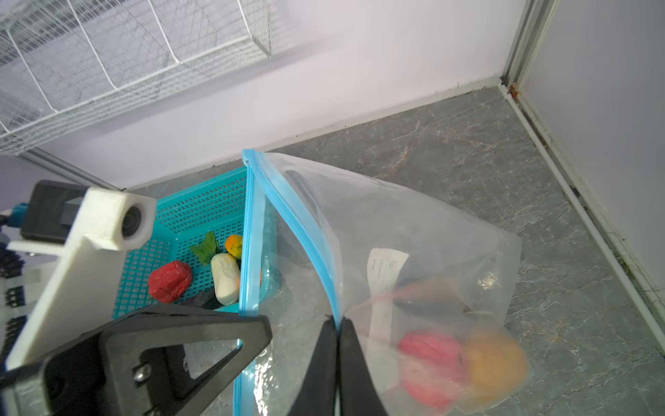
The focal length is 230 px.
1. So how far away from us is the teal basket at (201,205) in this picture?
1) 1.067 metres
2) 0.520 metres
2
2. So how far away from us is the point at (162,123) in this picture?
1) 0.170 metres
2) 0.316 metres
3) 1.097 metres
4) 0.589 metres
4
3. So how far away from us is the point at (267,91) in this picture?
1) 0.265 metres
2) 0.064 metres
3) 0.130 metres
4) 0.540 metres
4
4. So how far away from us is the point at (511,228) in this picture?
1) 0.272 metres
2) 0.384 metres
2
5. So how far away from us is the point at (612,94) in this picture?
1) 0.177 metres
2) 0.335 metres
3) 0.633 metres
4) 1.197 metres
2
6. So how far away from us is the point at (364,96) in this picture?
1) 0.912 metres
2) 1.463 metres
3) 2.345 metres
4) 0.569 metres
4
7. From the camera, how far is the point at (98,18)?
1) 0.775 metres
2) 0.400 metres
3) 1.500 metres
4) 2.903 metres
2
8. At what distance from the camera does the point at (65,237) appear?
1) 0.695 metres
2) 0.120 metres
3) 0.215 metres
4) 0.387 metres
2
